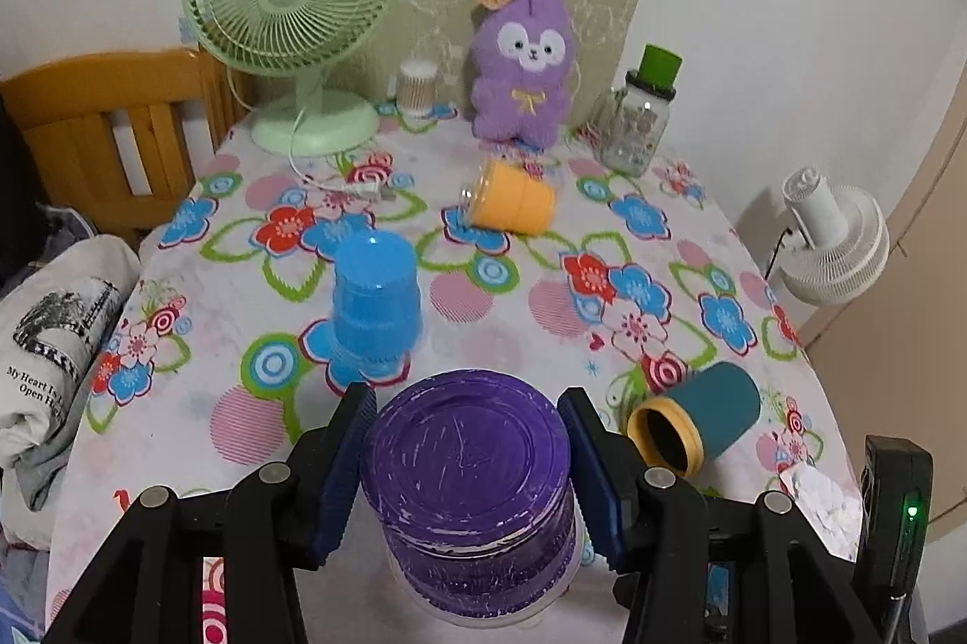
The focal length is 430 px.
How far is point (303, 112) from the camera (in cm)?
48.5
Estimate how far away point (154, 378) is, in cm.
25.6
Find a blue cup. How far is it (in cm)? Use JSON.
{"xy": [376, 304], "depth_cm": 26.2}
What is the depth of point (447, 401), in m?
0.104
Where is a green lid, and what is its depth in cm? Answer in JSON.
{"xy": [660, 67], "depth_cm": 45.2}
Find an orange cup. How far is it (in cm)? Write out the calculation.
Pixel: (510, 205)
Endpoints: (503, 232), (514, 160)
Size in pixels = sqrt((514 - 503)^2 + (232 - 160)^2) = 73 px
True size ≈ 7.2 cm
Distance = focal length * true size / size in pixels = 430 * 7.2 / 73 = 42.4 cm
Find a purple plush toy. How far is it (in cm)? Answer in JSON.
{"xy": [523, 67], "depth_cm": 49.2}
